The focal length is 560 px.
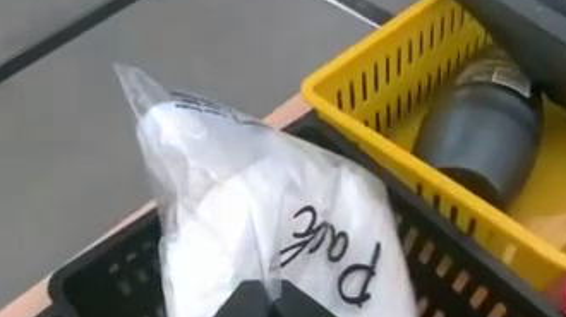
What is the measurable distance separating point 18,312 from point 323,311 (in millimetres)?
171

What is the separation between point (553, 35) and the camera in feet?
0.74

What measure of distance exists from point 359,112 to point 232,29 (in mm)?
1606

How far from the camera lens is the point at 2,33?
189.3cm

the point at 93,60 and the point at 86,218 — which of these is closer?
the point at 86,218

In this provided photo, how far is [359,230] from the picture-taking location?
4.98 inches

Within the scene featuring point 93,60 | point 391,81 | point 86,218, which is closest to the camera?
point 391,81

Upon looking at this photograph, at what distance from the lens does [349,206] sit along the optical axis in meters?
0.13

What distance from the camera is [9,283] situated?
4.012 ft

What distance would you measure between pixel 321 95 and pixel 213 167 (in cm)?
10.7

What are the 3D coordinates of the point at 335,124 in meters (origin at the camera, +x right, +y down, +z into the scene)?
(0.018, -0.012, 0.201)

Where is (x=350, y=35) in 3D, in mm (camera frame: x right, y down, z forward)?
(195, -364, 1726)

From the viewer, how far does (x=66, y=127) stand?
155.6cm

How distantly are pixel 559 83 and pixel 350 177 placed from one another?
14.3cm

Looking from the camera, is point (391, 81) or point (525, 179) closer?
point (525, 179)

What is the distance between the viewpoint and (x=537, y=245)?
16.2cm

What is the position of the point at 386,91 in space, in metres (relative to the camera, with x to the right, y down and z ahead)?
(0.043, -0.028, 0.247)

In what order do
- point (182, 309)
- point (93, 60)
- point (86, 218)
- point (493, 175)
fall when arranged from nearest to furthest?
point (182, 309), point (493, 175), point (86, 218), point (93, 60)

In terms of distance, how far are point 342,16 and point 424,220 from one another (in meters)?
1.68

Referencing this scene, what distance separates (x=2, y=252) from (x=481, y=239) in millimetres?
1356

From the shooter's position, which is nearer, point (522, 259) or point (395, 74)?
point (522, 259)

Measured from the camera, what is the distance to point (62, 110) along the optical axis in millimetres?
1606

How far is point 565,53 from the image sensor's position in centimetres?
22.6
